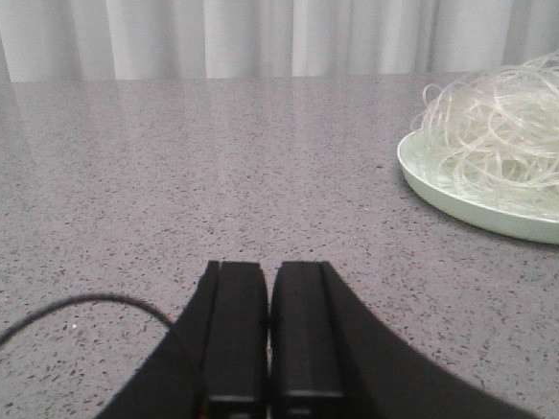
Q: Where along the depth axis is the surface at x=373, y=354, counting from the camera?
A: ~7.6 centimetres
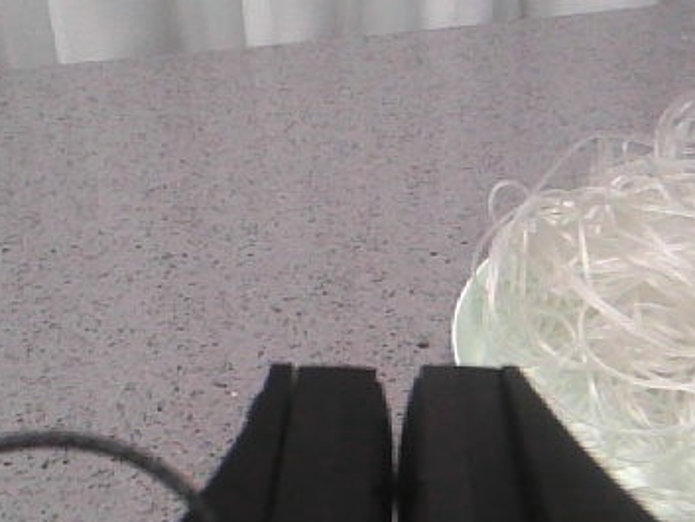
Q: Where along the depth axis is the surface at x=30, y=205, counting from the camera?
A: ~51.4 centimetres
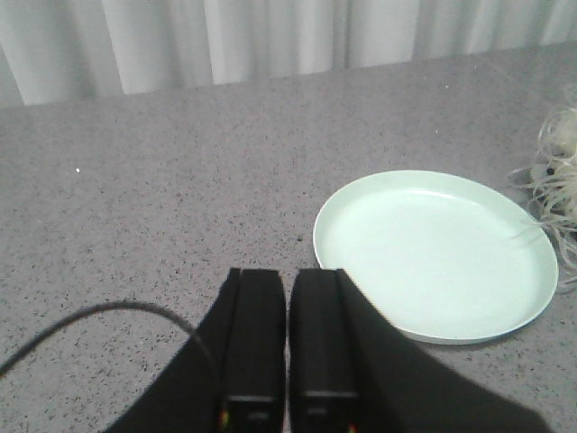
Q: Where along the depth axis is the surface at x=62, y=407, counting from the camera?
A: ~27.7 centimetres
